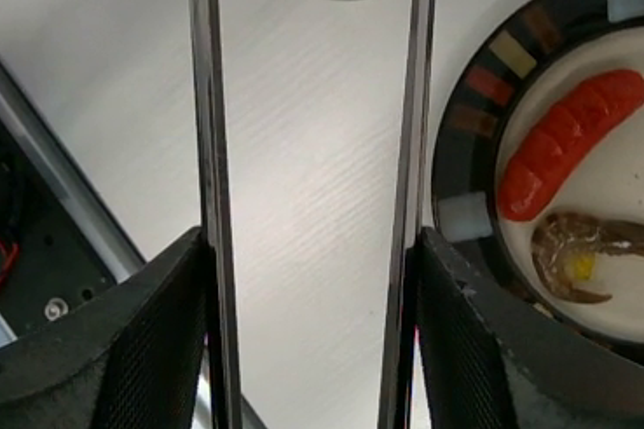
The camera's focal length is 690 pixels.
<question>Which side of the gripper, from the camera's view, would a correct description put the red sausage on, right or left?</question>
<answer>right</answer>
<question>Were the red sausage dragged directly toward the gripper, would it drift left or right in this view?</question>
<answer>left</answer>
